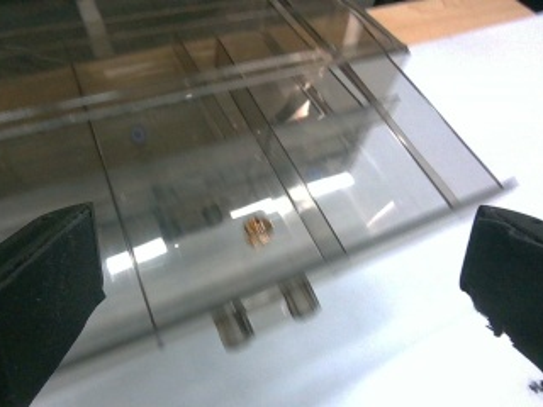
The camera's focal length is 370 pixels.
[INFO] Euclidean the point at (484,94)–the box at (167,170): 32.6 cm
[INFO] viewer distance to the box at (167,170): 15.1 cm
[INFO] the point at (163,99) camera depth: 14.1 cm
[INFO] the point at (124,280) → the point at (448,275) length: 19.8 cm
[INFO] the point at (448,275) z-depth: 24.0 cm
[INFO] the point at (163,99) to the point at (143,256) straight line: 10.7 cm
